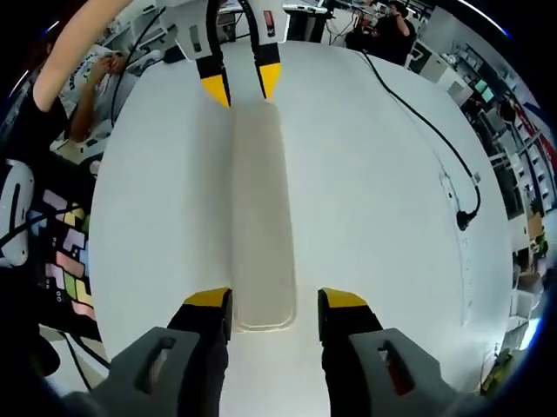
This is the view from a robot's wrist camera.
Q: how far away is the spot at 126,272 from the camera in this shot
I need it in centimeters. No need to be exact.
A: ~15 cm
Q: Find the distance between the spot at 193,100 and the camera. I need it in centimeters. No need to be exact.
A: ~23 cm
Q: The spot at 147,275 further away than the spot at 340,300?
A: yes
Q: checking depth order, the spot at 135,203 or the spot at 217,109 nearer the camera?
A: the spot at 135,203
Q: I want to know how far the spot at 370,229 is from the camera. I need it in centimeters. No need to be exact.
A: ~19 cm
Q: The spot at 147,275 is how far from the spot at 370,229, in centimeters? No need to be exact.
A: ~25 cm
